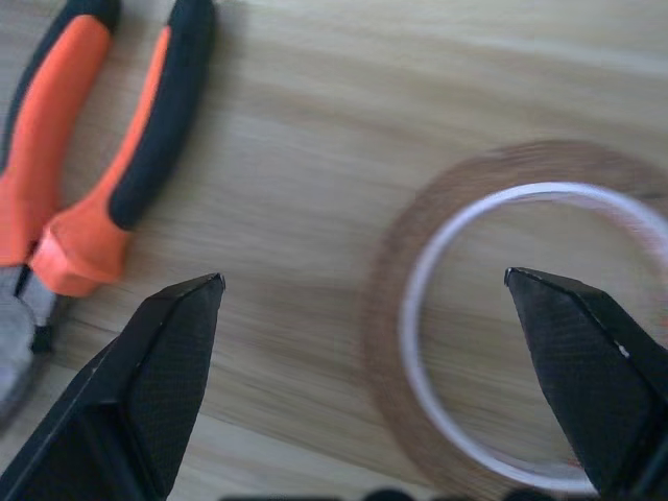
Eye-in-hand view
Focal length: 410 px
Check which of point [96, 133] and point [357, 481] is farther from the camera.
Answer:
Farther: point [96, 133]
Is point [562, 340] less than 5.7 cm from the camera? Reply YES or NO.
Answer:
NO
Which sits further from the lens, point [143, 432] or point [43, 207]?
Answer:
Point [43, 207] is further.
